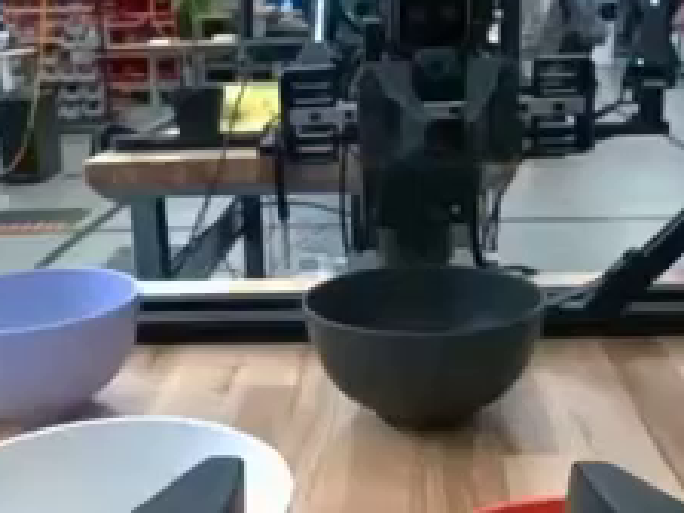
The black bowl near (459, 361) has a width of 0.126 meters.
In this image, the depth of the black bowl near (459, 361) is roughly 0.558 meters.
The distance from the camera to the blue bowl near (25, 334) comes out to 0.590 meters.
